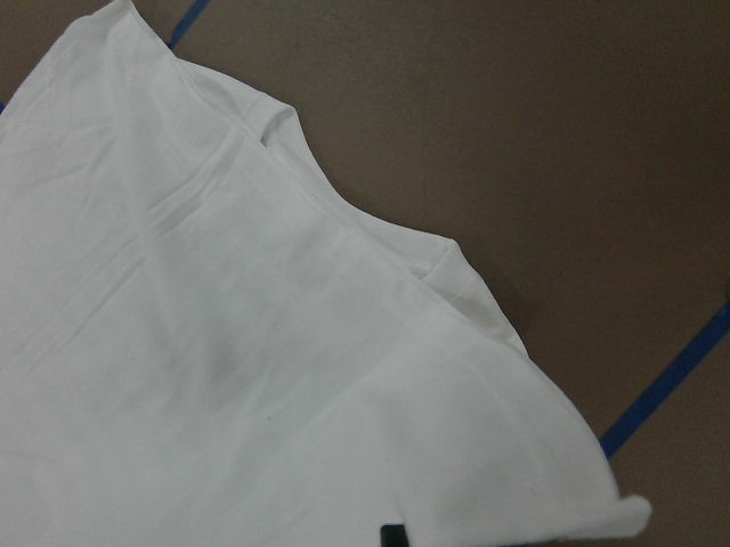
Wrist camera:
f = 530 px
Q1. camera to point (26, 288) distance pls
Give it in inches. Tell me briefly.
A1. About 15.5 inches from the camera.

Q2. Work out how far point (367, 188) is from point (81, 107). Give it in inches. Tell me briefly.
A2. Estimated: 9.4 inches.

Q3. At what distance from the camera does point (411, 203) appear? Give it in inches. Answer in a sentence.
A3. The camera is 13.0 inches from point (411, 203).

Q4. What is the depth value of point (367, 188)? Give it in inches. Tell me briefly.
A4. Close to 13.3 inches.

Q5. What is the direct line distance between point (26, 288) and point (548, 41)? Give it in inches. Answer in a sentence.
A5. It's about 15.8 inches.

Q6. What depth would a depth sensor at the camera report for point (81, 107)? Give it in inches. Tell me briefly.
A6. Somewhere near 15.8 inches.

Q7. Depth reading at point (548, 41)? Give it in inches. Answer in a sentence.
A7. It's about 12.6 inches away.

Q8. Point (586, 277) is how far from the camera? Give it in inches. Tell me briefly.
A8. Somewhere near 11.8 inches.

